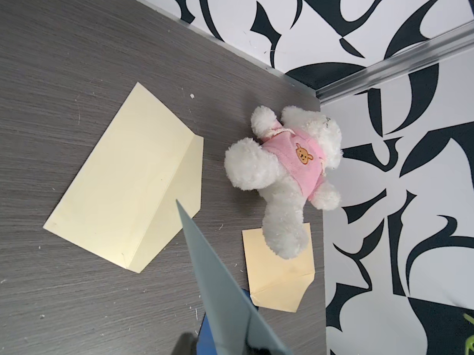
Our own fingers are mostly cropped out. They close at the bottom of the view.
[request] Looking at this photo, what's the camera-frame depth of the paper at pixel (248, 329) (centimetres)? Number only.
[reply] 8.3
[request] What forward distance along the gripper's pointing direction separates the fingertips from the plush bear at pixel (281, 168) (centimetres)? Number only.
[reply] 35.2
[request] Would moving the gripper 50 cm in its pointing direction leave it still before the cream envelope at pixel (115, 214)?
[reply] No
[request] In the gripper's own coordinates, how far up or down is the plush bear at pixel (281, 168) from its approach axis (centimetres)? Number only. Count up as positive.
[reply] -6.2
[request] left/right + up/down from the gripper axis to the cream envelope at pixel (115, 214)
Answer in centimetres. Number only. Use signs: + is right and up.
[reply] -13.0, -7.6
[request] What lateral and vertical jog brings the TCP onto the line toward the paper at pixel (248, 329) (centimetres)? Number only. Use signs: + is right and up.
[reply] 1.1, 1.6
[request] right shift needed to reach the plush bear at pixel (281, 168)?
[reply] Yes
